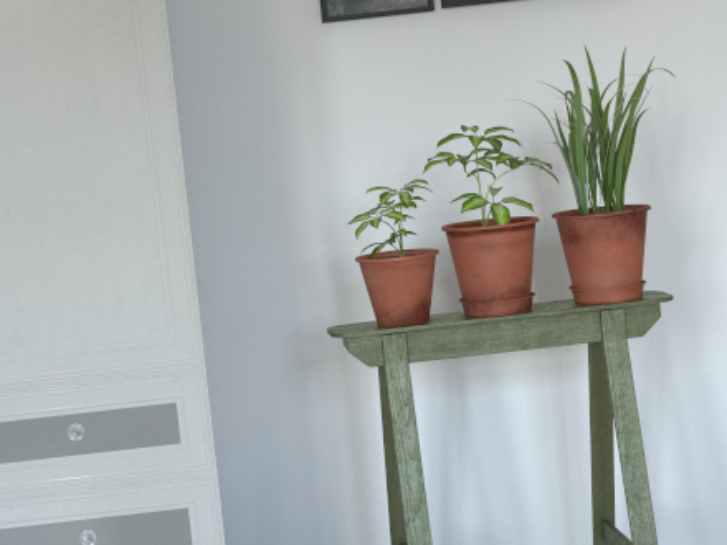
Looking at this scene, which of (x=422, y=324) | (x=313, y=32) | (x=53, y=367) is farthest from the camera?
(x=313, y=32)

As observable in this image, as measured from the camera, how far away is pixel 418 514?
2.80 metres

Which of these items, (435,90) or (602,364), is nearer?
(602,364)

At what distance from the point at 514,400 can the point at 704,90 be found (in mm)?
822

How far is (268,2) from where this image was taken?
3.25 m

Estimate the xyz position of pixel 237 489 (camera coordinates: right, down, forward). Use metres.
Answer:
(-0.29, 0.50, 3.34)

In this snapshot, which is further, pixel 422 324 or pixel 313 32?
pixel 313 32

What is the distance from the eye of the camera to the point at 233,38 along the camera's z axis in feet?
10.7

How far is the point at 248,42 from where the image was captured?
3257 mm

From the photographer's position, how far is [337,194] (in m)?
3.31

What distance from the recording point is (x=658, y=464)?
3.46 meters

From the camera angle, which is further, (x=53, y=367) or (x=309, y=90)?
(x=309, y=90)

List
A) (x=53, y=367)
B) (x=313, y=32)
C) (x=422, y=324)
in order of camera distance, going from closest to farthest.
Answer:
(x=53, y=367) → (x=422, y=324) → (x=313, y=32)

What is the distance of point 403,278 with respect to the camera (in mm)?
2810

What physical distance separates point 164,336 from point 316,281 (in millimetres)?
813

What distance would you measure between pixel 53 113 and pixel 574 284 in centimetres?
108

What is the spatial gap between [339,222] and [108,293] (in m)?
0.89

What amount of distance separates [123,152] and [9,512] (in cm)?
67

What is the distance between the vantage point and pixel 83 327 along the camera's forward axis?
2.53 metres

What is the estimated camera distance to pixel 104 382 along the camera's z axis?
2541 mm

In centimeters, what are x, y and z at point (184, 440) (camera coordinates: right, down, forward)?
(-32, 30, 257)

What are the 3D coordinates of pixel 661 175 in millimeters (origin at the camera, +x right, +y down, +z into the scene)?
(670, -219, 3399)

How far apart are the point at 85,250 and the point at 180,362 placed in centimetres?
26
